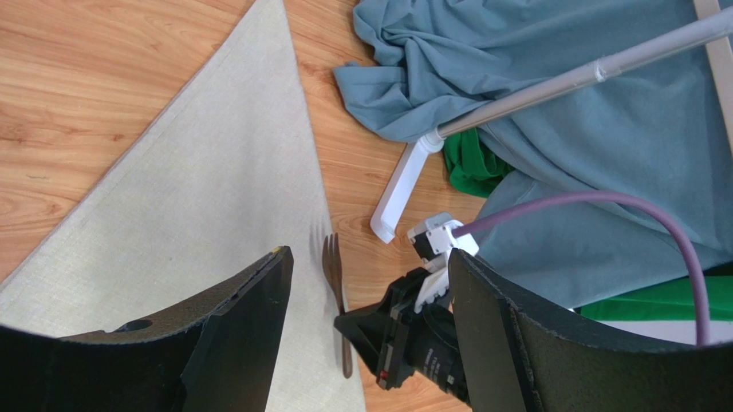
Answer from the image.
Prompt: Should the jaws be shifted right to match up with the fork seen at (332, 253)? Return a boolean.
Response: False

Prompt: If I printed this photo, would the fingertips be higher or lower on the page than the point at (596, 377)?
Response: Higher

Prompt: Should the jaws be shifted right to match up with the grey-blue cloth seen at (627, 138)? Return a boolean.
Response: True

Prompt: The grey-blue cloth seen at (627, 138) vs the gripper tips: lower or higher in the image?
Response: Higher

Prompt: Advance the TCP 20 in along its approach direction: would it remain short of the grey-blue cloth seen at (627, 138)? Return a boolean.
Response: False

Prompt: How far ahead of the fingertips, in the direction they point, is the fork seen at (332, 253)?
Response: About 16.7 cm

